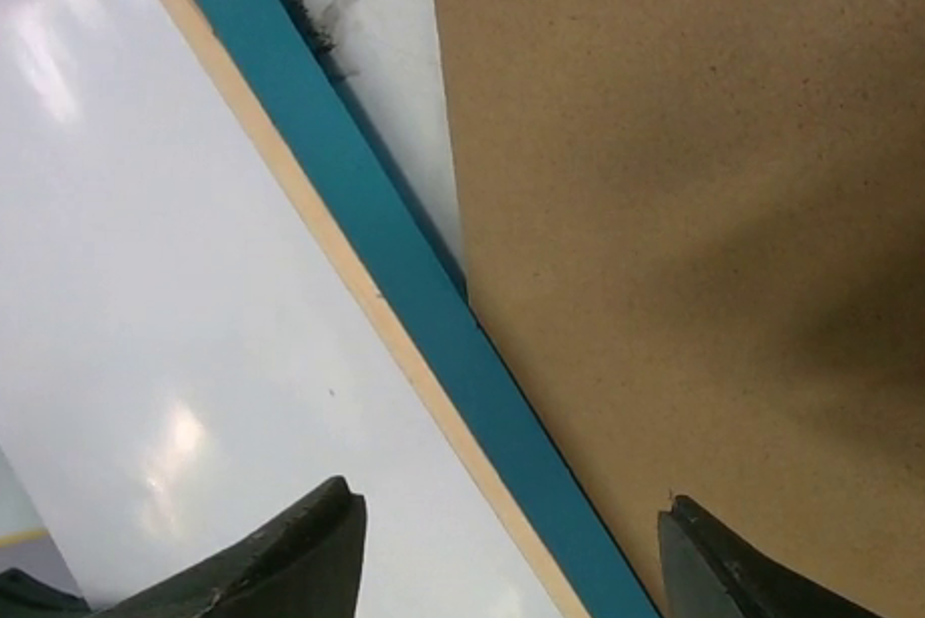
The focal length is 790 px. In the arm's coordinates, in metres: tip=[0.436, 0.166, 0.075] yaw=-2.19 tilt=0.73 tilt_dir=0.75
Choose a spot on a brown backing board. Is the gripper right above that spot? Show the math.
Brown backing board: at (817, 186)
Spot straight below the gripper: (671, 370)
Error right in the picture ≈ 0.024 m
Error up in the picture ≈ 0.053 m
Picture right, in the arm's axes = (cos(yaw), sin(yaw)) = (cos(-2.19), sin(-2.19)) = (-0.580, -0.814)
Picture up, in the arm's axes = (-sin(yaw), cos(yaw)) = (0.814, -0.580)
Move = error right × picture right + error up × picture up = 0.024 × (-0.580, -0.814) + 0.053 × (0.814, -0.580) = (0.029, -0.050) m
New position = tip + move = (0.436, 0.166) + (0.029, -0.050) = (0.465, 0.116) m
Distance to move = √(0.029² + (-0.050)²) = 0.058 m
Lined up (within 0.02 m)? 0.058 ≥ 0.02, so no
